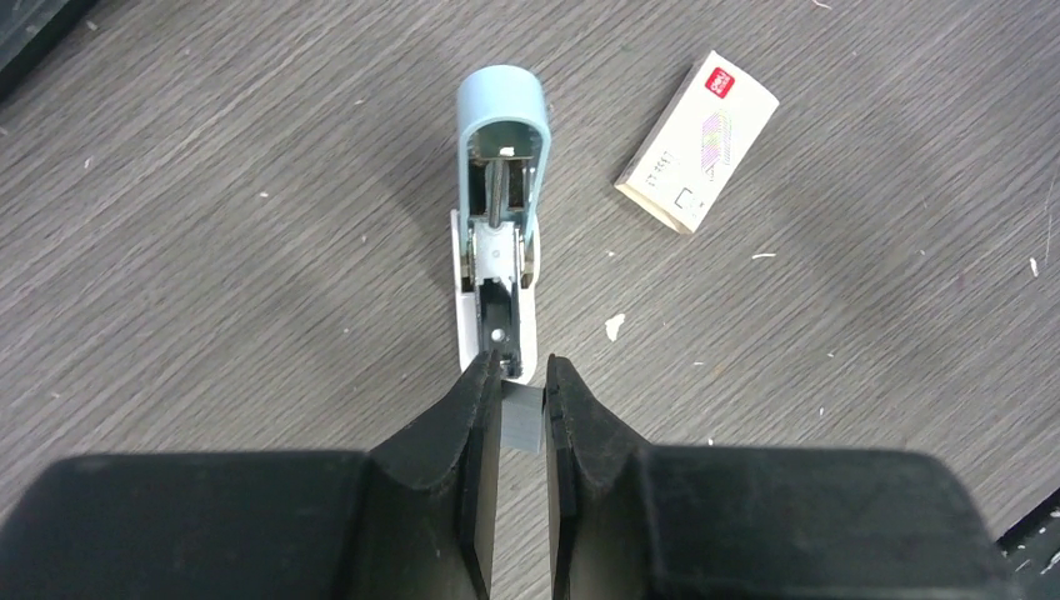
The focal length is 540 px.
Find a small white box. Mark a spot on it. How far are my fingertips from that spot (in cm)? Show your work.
Where the fingertips would meet: pixel (520, 368), depth ~ 14.9 cm
Small white box: pixel (719, 111), depth ~ 18.1 cm
Ahead = object depth - fingertip depth = 18.1 - 14.9 = 3.2 cm
Right of the fingertips ~ 6.6 cm
Down from the fingertips ~ -8.2 cm
Straight-line distance = sqrt(ahead**2 + right**2 + down**2) = sqrt(3.2**2 + 6.6**2 + (-8.2)**2) = 11.0 cm
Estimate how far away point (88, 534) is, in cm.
3.1
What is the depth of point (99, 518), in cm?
3.1
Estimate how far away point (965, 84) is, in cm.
21.2
